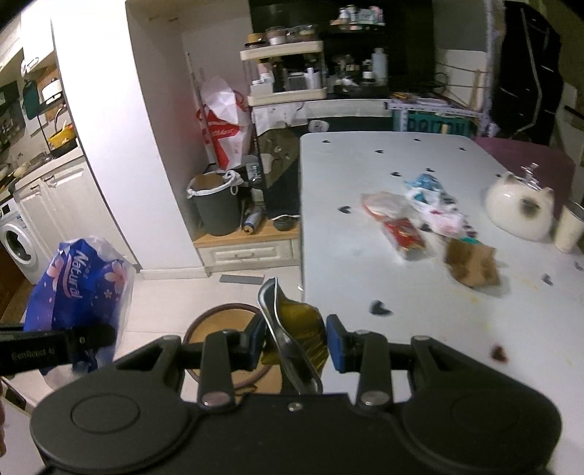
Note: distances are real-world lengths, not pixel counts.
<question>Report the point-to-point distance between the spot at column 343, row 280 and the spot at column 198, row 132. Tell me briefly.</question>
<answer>They're about 136.7 cm apart.</answer>
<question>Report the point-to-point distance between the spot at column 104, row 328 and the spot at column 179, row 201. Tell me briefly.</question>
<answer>They're about 112.7 cm apart.</answer>
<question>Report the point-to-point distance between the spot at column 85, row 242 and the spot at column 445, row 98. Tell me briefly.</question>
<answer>They're about 146.1 cm apart.</answer>
